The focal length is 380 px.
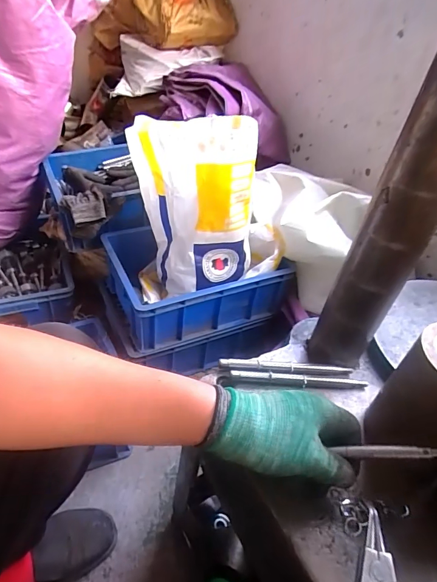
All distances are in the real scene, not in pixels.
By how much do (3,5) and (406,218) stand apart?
2.637 ft

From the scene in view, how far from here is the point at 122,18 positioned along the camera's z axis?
1.242 m

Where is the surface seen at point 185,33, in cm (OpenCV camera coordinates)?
(-10.9, -81.2, 120.2)

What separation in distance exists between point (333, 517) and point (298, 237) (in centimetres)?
58.8

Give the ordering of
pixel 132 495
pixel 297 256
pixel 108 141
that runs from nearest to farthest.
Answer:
pixel 132 495
pixel 297 256
pixel 108 141

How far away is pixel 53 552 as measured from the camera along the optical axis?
0.600 m

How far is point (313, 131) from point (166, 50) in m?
0.572

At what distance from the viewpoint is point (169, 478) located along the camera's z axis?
782mm

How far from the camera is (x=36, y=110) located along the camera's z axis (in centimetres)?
81.9

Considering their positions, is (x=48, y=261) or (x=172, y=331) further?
(x=48, y=261)

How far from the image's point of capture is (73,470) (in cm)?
40.0

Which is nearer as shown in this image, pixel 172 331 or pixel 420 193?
pixel 420 193

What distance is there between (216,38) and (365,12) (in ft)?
1.632

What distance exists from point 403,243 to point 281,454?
22.2 centimetres

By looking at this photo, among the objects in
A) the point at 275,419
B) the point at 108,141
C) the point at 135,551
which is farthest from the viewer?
the point at 108,141

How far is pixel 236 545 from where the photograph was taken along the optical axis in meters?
0.647

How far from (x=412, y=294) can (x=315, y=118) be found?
0.754 m

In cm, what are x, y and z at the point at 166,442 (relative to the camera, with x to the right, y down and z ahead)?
(-4.6, 13.3, 32.9)

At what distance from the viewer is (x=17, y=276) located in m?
1.023

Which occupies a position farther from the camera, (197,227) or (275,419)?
(197,227)

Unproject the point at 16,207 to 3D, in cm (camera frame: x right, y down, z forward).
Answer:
(-54.0, -22.3, 97.0)

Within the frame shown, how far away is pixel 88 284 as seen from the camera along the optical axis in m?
0.977

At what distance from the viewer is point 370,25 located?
3.160 feet
